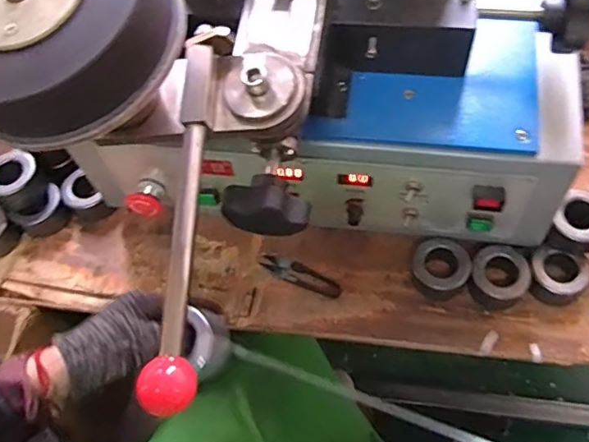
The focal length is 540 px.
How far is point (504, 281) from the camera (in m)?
0.562
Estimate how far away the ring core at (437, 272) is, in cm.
59.1
